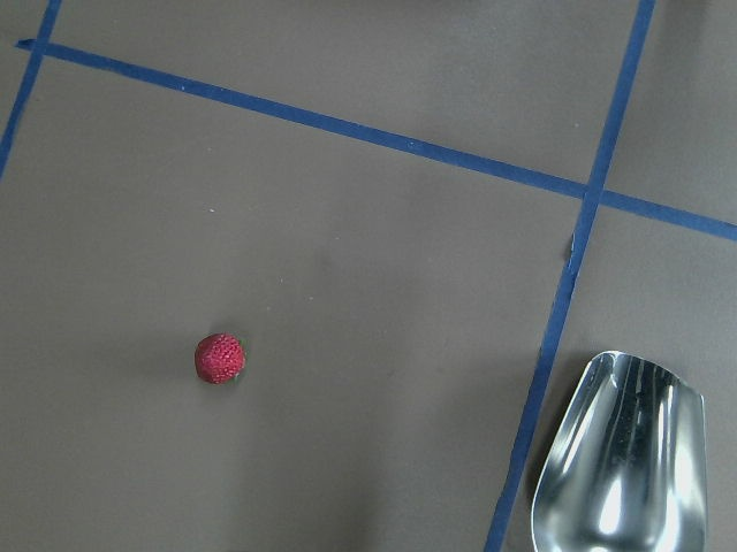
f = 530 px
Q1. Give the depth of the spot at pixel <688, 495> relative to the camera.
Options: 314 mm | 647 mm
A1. 314 mm

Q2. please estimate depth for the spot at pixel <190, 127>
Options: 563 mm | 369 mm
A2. 369 mm

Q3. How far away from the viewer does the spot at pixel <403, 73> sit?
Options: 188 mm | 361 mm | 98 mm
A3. 361 mm

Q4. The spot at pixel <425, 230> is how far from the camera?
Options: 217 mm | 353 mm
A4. 353 mm

